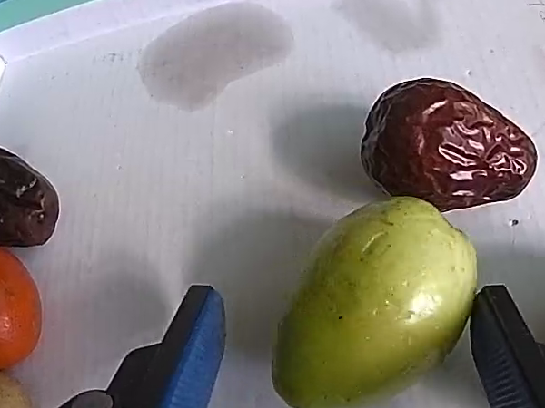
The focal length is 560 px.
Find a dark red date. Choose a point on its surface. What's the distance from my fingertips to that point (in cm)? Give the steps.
Where the fingertips would meet: at (347, 309), depth ≈ 12.9 cm
Dark red date: at (434, 143), depth ≈ 13.3 cm
Forward = object depth − fingertip depth = 13.3 − 12.9 = 0.4 cm
Right of the fingertips ≈ 2.1 cm
Down from the fingertips ≈ -3.9 cm
Straight-line distance = √(forward² + right² + down²) = √(0.4² + 2.1² + (-3.9)²) = 4.4 cm
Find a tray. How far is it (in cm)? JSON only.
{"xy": [192, 91], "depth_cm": 19.3}
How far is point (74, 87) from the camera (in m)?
0.205
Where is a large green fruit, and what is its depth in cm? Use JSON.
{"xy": [379, 311], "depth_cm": 10.6}
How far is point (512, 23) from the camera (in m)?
0.188
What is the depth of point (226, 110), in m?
0.185
